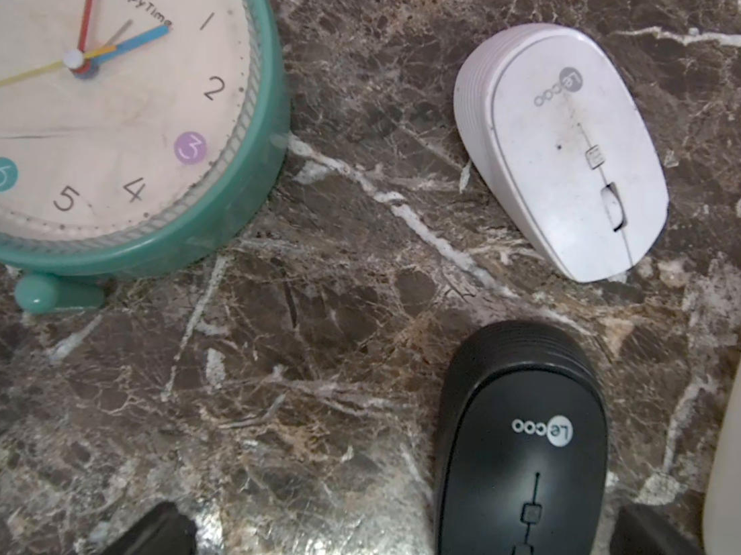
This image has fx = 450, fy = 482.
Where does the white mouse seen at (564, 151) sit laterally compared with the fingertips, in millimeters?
57 right
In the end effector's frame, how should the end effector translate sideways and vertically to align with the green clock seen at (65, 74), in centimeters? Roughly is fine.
11 left / 8 up
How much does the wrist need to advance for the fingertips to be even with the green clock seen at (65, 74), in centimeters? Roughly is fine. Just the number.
9
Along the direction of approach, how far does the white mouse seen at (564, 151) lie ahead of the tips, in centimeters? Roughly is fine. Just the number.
10
